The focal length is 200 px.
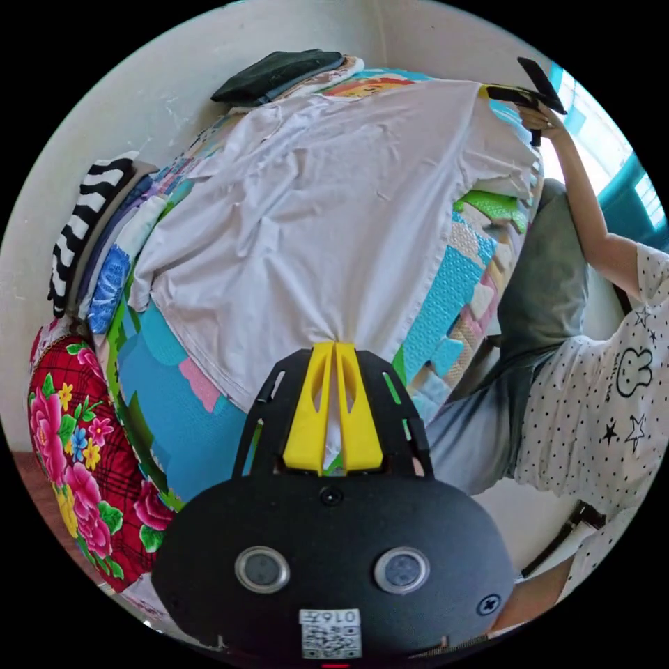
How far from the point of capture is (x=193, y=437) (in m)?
0.234

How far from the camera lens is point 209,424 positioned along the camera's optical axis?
0.767 feet

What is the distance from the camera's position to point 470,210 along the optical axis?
0.185 metres

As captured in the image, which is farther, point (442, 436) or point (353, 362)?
point (442, 436)

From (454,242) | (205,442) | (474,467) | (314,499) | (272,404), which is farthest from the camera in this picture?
(474,467)

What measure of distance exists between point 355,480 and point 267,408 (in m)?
0.047

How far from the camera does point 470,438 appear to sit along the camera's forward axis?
0.335m

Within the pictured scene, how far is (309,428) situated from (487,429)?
467mm

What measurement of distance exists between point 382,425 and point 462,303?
199 mm

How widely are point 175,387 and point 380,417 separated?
0.340m

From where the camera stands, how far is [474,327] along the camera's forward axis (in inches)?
9.20

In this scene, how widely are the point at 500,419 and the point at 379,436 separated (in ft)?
1.558

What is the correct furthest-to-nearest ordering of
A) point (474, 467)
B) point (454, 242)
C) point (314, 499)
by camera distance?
point (474, 467), point (454, 242), point (314, 499)

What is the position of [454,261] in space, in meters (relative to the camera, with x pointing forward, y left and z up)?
(0.198, -0.137, 0.093)

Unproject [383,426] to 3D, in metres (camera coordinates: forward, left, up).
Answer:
(0.071, -0.018, -0.034)

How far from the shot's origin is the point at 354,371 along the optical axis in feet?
0.324

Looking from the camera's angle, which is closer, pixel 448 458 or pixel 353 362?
pixel 353 362

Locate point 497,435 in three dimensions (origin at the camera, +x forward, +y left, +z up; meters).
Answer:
(0.318, -0.357, -0.215)

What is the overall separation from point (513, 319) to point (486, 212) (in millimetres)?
391

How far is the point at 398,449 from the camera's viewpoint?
0.205ft

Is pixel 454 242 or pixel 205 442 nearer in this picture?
pixel 454 242

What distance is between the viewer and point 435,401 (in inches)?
9.67

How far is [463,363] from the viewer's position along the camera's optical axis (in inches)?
9.78
